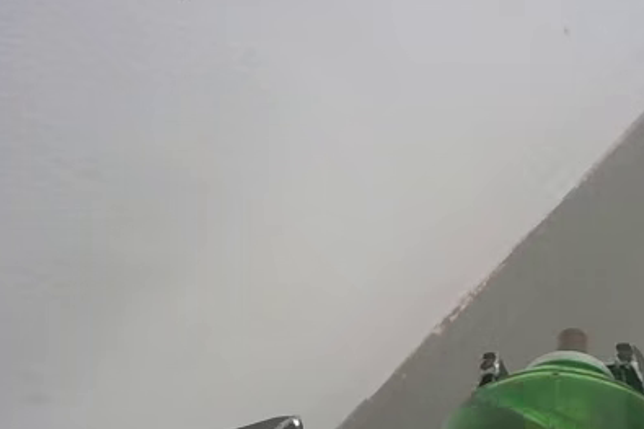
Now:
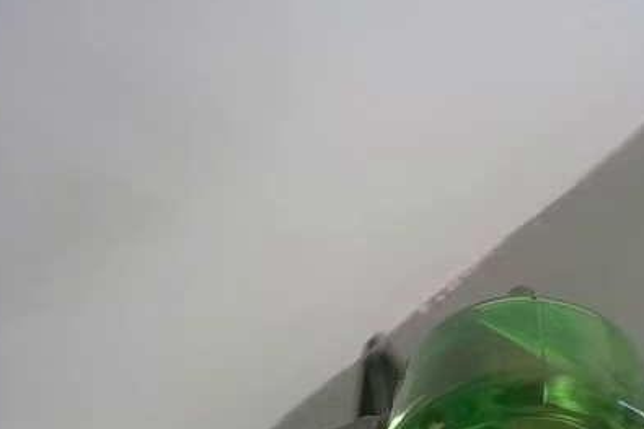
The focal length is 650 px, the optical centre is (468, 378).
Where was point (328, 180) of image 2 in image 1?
[317, 226]
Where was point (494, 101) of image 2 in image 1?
[478, 122]
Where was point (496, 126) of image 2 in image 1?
[485, 144]
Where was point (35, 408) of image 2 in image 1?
out of view
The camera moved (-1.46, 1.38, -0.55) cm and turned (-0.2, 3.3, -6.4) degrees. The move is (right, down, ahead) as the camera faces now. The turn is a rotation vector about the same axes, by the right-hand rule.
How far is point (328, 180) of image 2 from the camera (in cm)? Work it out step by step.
Match in image 1: (317, 226)
Lens distortion: small
Corrected for the turn = (317, 226) rotated by (0.2, -3.3, 6.4) degrees = (295, 203)
Disparity in x = 295 - 328 = -33 px
Pixels from centre = 295 - 468 = -173 px
Depth = (focal length * move right - pixels from centre * move ahead) / disparity = (650 * (-1.46) - (-173) * (-0.55)) / (-33) = (-949 - 95.15) / (-33) = -1044.15 / (-33) = 31.6 cm
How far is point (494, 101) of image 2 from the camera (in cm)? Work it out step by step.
Match in image 1: (478, 122)
Lens distortion: small
Corrected for the turn = (478, 122) rotated by (0.2, -3.3, 6.4) degrees = (469, 120)
Disparity in x = 469 - 494 = -25 px
Pixels from centre = 469 - 468 = 1 px
Depth = (focal length * move right - pixels from centre * move ahead) / disparity = (650 * (-1.46) - 1 * (-0.55)) / (-25) = (-949 - (-0.55)) / (-25) = -948.45 / (-25) = 37.9 cm
